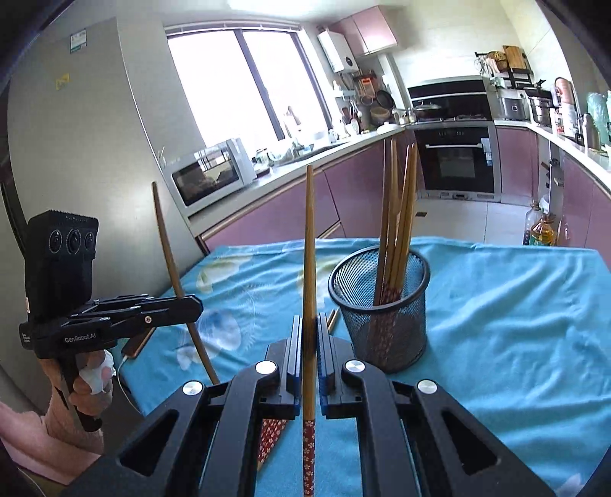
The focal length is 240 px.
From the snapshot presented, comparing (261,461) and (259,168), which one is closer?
(261,461)

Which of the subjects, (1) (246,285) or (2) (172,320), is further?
(1) (246,285)

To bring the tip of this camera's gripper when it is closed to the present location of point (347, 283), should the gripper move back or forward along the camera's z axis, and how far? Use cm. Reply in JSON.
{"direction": "forward", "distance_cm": 8.9}

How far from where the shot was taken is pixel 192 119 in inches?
42.87

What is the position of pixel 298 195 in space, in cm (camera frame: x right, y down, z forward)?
(-4.0, -31.5, 103.1)

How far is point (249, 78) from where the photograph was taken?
1.384 metres

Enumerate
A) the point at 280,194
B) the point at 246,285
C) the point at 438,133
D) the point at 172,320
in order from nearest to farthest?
the point at 172,320 < the point at 246,285 < the point at 280,194 < the point at 438,133

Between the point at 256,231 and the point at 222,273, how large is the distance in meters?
0.421

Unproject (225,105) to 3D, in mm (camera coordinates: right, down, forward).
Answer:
(-578, -1127, 1311)

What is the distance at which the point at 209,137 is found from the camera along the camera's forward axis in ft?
4.213

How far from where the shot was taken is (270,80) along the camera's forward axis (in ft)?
5.012

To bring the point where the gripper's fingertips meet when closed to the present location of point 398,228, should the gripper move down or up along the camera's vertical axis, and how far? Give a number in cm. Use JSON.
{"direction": "up", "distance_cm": 6.9}

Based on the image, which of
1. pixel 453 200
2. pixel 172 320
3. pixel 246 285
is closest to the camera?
pixel 172 320

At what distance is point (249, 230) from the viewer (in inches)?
34.47

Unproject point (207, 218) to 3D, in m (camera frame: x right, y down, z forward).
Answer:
(-0.351, -0.163, 0.765)

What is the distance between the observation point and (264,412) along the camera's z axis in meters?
0.064

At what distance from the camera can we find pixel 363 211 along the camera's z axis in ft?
4.760

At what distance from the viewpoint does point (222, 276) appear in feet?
1.626

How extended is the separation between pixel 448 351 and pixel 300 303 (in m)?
0.211

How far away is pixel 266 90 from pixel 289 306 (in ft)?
6.276

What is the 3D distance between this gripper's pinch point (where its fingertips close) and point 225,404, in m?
0.077

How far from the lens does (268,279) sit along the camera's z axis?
42.0cm

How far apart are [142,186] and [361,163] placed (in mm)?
1260

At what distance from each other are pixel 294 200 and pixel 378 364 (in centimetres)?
91.6

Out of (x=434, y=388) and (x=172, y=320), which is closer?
(x=434, y=388)

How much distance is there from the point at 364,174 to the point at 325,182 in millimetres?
409

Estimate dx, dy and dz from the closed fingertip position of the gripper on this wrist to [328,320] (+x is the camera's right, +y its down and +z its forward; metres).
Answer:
(0.026, 0.033, 0.157)
